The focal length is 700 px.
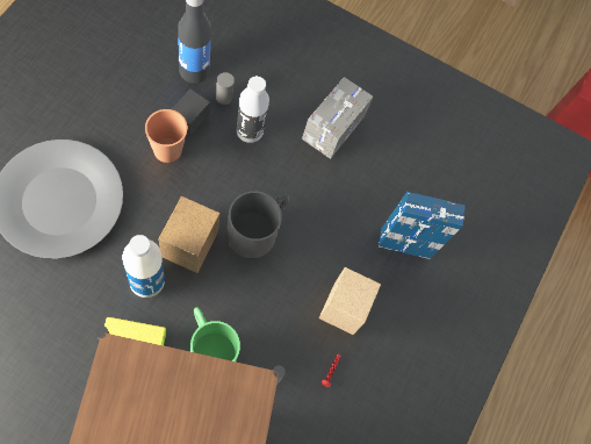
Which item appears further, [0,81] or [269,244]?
[0,81]

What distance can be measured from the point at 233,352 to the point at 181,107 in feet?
1.50

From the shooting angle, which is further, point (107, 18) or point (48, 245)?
point (107, 18)

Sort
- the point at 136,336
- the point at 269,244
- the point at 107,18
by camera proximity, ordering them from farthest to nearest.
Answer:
the point at 107,18 → the point at 269,244 → the point at 136,336

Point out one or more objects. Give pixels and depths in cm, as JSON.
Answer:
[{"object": "mug", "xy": [215, 338], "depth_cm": 117.8}, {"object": "bottle", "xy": [144, 266], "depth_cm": 105.8}, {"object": "box", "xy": [350, 301], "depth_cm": 114.1}]

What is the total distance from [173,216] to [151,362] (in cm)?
45.0

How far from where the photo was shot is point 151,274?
3.554 feet

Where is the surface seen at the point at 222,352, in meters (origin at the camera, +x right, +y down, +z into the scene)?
(-0.123, 0.219, 1.171)

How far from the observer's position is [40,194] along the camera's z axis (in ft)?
4.03

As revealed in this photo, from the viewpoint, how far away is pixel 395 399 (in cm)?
118.8

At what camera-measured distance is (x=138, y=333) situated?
44.47 inches

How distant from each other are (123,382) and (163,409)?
5.0 cm

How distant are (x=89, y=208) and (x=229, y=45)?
441 millimetres

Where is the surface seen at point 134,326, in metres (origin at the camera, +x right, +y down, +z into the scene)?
(-0.264, 0.171, 1.133)

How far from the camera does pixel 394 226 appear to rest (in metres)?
1.19

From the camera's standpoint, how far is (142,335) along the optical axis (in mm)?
1129

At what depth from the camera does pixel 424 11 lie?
8.677ft

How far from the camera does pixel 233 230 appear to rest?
3.810ft
